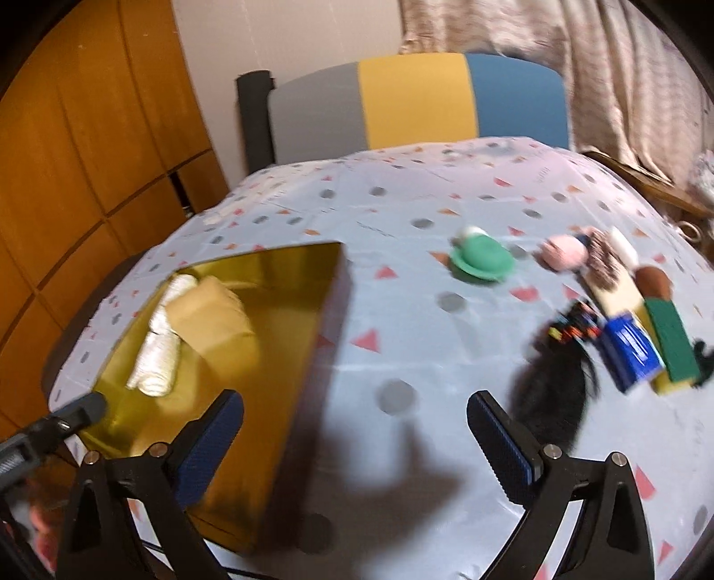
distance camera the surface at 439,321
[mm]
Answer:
Looks like 246mm.
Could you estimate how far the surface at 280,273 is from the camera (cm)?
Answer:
About 31.7cm.
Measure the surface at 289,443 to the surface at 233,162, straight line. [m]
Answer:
Around 1.552m, point to point.
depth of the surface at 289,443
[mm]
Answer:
About 137mm.
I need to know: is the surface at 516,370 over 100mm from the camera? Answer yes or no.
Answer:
Yes.
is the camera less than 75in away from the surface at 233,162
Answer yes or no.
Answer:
Yes.
